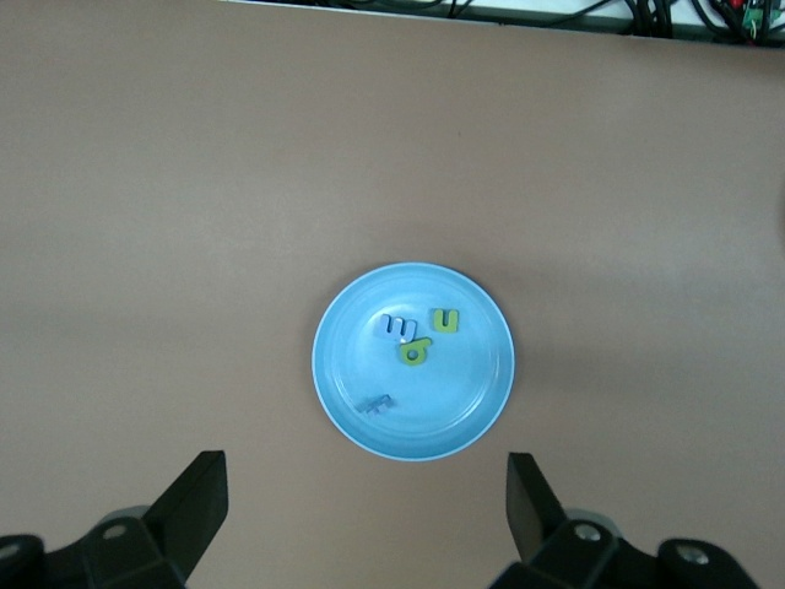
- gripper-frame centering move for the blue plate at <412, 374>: 2.6 centimetres to the right, then 4.3 centimetres down.
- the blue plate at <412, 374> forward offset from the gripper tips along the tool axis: 32.3 centimetres.
